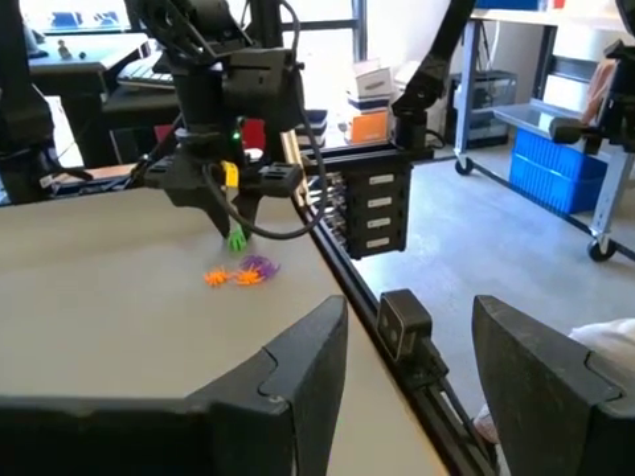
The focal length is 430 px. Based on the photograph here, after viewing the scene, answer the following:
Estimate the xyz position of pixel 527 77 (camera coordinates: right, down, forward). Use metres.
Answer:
(1.517, -1.165, 2.968)

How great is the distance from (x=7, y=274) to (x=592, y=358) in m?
0.58

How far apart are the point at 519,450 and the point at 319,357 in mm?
39

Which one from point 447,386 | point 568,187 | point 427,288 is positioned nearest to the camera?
point 447,386

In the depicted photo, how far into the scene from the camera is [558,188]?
220.3 cm

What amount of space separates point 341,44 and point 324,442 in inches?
138.38

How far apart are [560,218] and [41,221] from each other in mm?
2286

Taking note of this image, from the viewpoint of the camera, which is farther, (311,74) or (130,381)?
(311,74)

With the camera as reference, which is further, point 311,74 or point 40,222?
point 311,74

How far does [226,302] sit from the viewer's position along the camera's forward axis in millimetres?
441

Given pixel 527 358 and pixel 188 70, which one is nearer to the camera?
pixel 527 358

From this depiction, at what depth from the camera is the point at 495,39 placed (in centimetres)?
301.7

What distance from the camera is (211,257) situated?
518 mm

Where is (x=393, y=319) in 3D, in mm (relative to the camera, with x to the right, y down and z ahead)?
(60, 64, 333)

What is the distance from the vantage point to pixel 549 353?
6.8 centimetres

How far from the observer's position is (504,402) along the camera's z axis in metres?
0.08

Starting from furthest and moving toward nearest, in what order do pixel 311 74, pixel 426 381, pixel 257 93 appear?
pixel 311 74
pixel 257 93
pixel 426 381

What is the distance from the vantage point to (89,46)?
108.8cm

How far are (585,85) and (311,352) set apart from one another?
2801 millimetres

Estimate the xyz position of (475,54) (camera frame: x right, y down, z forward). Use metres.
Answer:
(1.008, -1.169, 2.649)

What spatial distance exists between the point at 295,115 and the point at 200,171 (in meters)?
0.11

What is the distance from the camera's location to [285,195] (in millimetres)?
466

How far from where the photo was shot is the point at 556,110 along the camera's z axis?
2440mm
